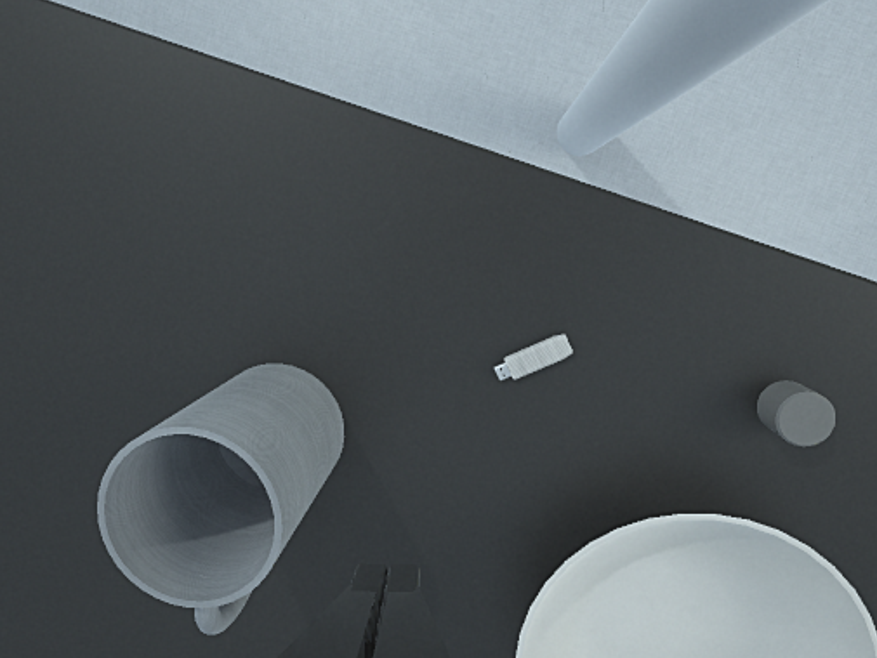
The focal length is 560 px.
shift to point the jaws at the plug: 6.3 centimeters right, 4.5 centimeters up
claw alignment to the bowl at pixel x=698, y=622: 15.6 centimeters right, 10.2 centimeters down
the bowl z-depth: 30.6 centimeters
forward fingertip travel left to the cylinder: 11.9 centimeters
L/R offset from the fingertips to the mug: 10.7 centimeters left
